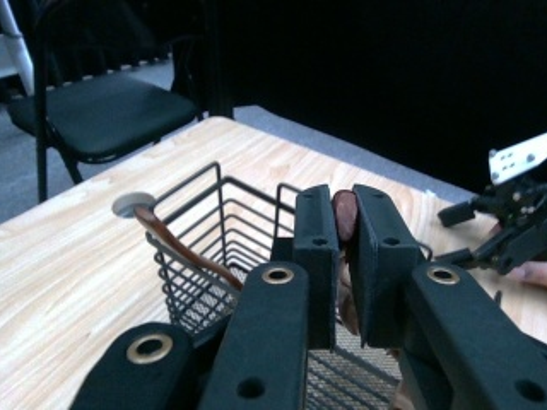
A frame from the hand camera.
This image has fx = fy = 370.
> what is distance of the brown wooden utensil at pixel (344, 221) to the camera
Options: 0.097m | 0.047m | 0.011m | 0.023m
0.097m
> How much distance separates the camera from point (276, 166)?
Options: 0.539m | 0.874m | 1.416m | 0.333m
0.539m
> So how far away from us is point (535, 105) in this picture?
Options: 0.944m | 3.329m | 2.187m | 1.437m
0.944m
